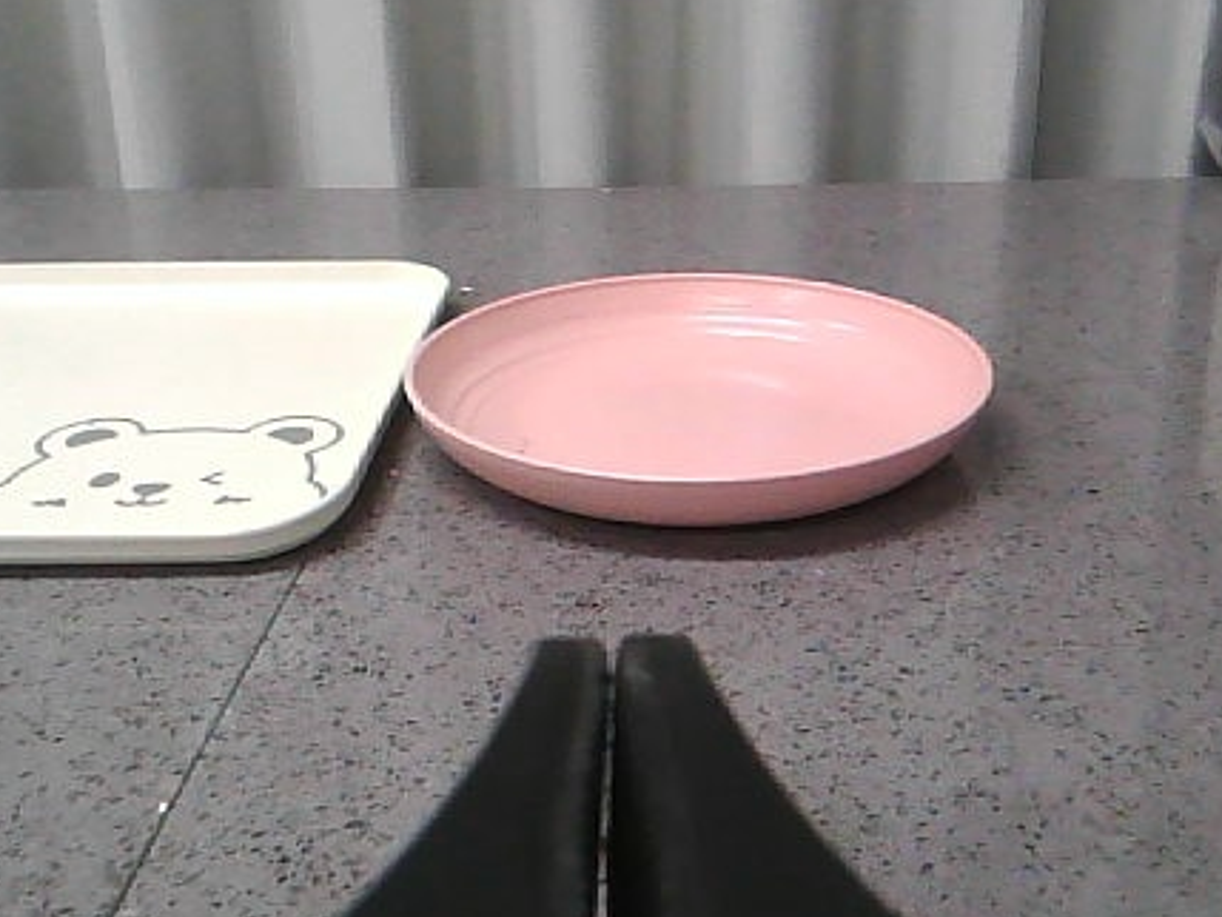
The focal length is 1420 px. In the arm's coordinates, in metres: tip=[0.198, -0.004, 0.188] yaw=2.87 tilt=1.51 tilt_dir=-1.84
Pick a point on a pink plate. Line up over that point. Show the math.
Pink plate: pixel (702, 400)
Spot straight below the gripper: below the picture
Error right in the picture ~ 0.029 m
Error up in the picture ~ 0.357 m
Picture right, in the arm's axes = (cos(yaw), sin(yaw)) = (cos(2.87), sin(2.87)) = (-0.963, 0.268)
Picture up, in the arm's axes = (-sin(yaw), cos(yaw)) = (-0.268, -0.963)
Move = error right * picture right + error up * picture up = 0.029 * (-0.963, 0.268) + 0.357 * (-0.268, -0.963) = (-0.124, -0.336) m
Target = tip + move = (0.198, -0.004) + (-0.124, -0.336) = (0.074, -0.340) m
Length of the move = sqrt((-0.124)**2 + (-0.336)**2) = 0.358 m
Lined up already (within 0.02 m)? 0.358 >= 0.02, so no
